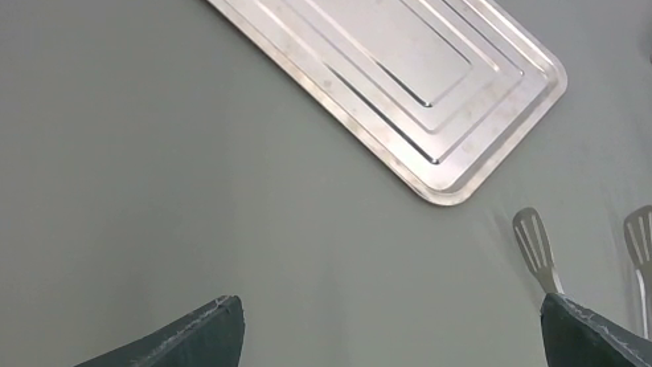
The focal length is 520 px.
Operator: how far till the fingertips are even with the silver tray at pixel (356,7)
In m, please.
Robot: 0.431 m
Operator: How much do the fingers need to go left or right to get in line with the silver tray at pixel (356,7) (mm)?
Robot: 37 mm to the left
